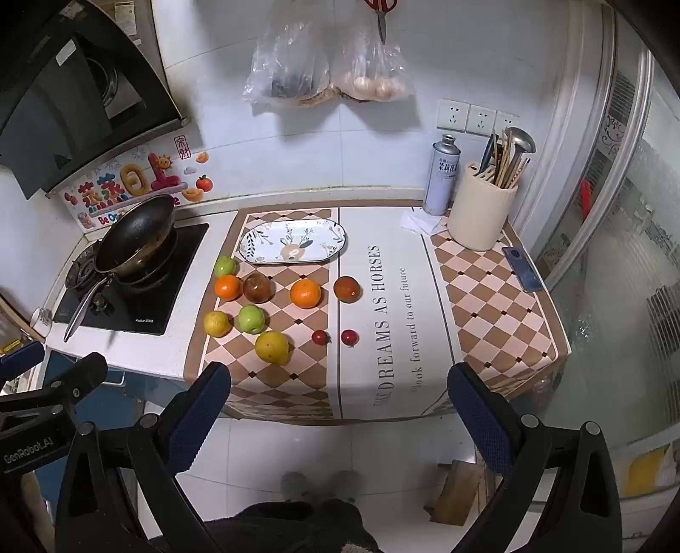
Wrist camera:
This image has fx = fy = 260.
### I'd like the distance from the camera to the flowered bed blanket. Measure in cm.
Not in view.

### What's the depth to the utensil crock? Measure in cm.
56.0cm.

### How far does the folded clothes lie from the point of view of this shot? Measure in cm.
No folded clothes in this image.

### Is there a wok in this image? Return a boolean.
True

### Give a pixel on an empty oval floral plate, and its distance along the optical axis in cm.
292,241, 68.9cm

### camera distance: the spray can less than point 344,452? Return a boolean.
True

